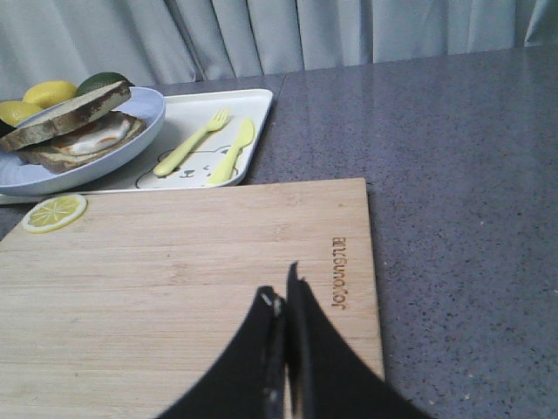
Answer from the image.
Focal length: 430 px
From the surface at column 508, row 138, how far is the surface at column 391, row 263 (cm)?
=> around 22.8 centimetres
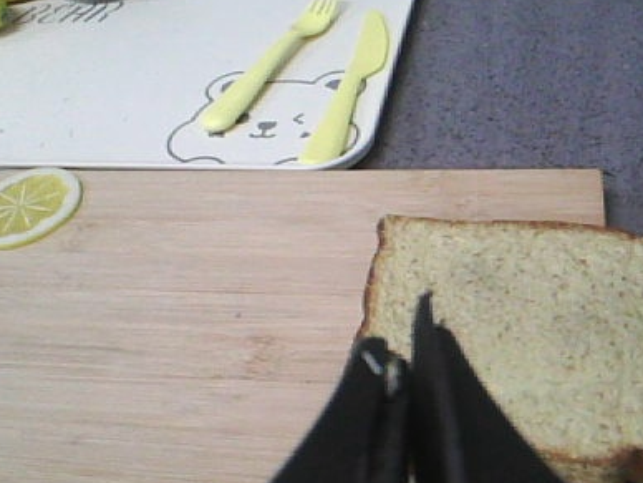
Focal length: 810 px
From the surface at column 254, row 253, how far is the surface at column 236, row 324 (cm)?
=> around 4.3 centimetres
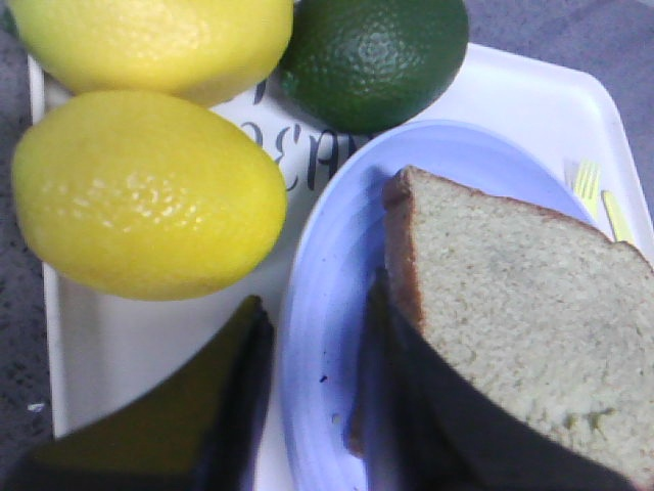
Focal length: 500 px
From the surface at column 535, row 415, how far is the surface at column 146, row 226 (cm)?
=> around 14.2 centimetres
